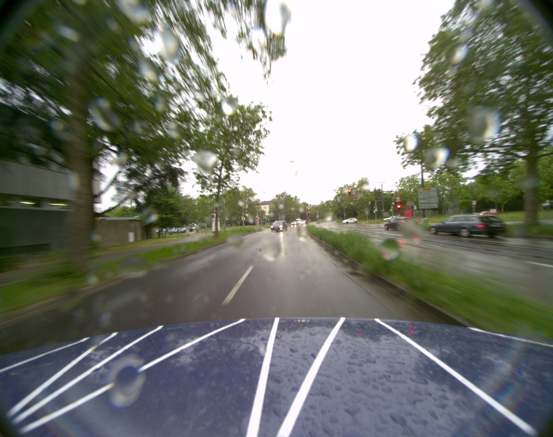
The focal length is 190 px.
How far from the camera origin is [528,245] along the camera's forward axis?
1188cm

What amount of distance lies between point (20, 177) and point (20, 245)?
4055 mm

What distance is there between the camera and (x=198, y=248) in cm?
1175

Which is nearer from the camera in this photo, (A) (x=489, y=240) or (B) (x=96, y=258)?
(B) (x=96, y=258)

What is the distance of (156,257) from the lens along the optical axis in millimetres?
8905

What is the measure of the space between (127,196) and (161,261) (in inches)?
302

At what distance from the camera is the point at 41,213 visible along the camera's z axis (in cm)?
1278

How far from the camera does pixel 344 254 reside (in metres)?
7.88

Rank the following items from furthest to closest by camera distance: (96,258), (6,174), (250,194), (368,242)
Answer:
1. (250,194)
2. (6,174)
3. (368,242)
4. (96,258)

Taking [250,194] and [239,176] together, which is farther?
[250,194]

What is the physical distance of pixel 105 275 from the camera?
20.1 ft

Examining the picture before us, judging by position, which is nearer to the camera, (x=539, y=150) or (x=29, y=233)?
(x=29, y=233)

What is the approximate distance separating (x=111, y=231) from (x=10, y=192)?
7316 millimetres

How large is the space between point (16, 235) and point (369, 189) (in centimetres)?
7289

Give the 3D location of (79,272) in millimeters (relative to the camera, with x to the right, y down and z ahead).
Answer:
(-5439, 1420, 5322)

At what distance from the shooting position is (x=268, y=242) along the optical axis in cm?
1490

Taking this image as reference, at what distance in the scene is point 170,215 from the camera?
83.3ft

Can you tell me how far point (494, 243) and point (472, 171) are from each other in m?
8.79

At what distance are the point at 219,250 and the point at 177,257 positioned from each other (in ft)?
11.1

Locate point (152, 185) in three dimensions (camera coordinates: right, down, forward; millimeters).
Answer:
(-10175, -2822, 15750)

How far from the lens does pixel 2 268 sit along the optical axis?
7.39 metres

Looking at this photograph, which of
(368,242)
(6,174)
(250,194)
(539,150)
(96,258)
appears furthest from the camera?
(250,194)

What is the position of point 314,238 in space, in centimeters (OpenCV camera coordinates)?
(312, 149, 1633)
